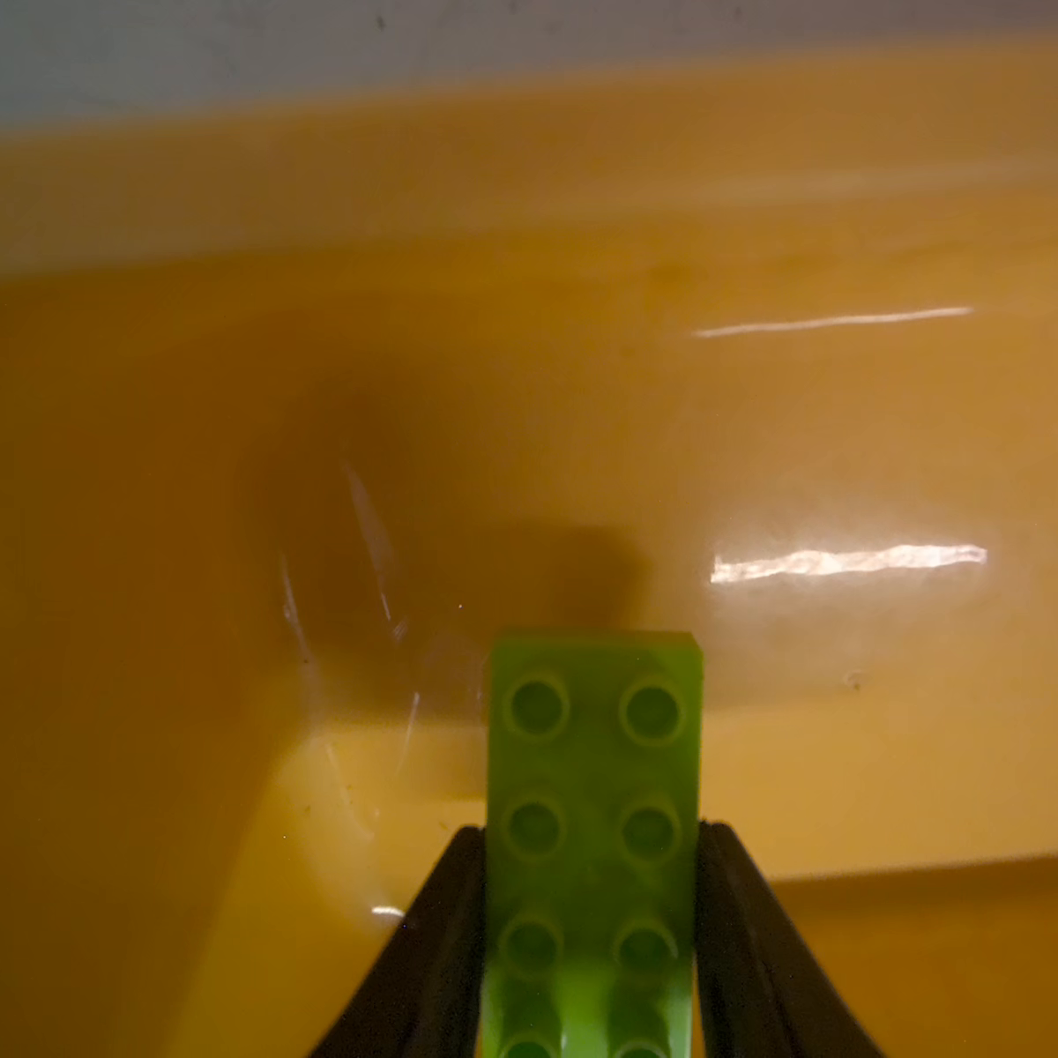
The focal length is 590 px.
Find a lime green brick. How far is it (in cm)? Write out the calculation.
Pixel: (592, 696)
Edges: (487, 843), (693, 847)
Size in the image = √((693 − 487)² + (847 − 843)²) = 206 px
True size ≈ 3.0 cm
Distance from the camera = focal length × true size / size in the image = 590 × 3.0 / 206 = 8.6 cm
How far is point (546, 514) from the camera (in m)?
0.100
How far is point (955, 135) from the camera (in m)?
0.082
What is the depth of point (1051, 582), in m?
0.109
